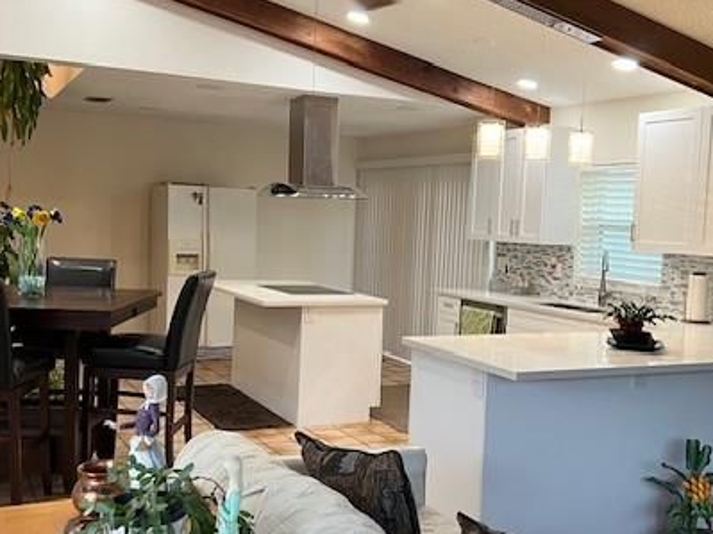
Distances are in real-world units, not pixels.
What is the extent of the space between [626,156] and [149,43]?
132 inches

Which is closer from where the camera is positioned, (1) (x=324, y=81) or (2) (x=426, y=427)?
(2) (x=426, y=427)

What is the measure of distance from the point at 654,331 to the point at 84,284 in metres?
3.41

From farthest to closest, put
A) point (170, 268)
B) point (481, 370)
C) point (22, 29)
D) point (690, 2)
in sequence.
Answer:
point (170, 268) → point (22, 29) → point (690, 2) → point (481, 370)

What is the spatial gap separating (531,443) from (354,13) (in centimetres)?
302

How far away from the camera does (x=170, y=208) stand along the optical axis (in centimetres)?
788

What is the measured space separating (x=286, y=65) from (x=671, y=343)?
10.3 ft

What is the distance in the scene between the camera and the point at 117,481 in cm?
170

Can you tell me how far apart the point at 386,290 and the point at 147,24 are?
4.34 metres

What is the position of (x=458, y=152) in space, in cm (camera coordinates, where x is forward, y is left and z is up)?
(770, -93, 104)

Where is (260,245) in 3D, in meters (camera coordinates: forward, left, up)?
(8.97, 1.03, 0.23)

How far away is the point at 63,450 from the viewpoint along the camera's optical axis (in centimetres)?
415

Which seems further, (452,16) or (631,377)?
(452,16)

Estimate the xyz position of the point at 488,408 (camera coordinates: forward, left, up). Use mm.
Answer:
(3437, -541, -578)

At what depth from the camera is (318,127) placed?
6.18 m

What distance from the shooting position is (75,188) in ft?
26.6

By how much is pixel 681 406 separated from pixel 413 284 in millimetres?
4676

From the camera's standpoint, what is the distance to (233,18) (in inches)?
214

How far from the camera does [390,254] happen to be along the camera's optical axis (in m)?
8.91

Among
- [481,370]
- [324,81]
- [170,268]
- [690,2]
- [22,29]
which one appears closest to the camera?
[481,370]

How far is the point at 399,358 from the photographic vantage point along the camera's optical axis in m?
8.60

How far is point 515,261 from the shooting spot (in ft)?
23.2

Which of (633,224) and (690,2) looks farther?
(633,224)
